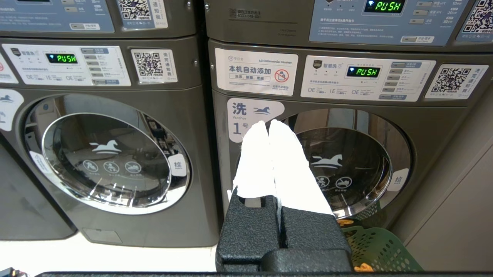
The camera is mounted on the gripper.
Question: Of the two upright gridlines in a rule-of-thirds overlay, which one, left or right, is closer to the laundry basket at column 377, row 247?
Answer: right

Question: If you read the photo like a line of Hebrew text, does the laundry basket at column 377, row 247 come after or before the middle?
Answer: before

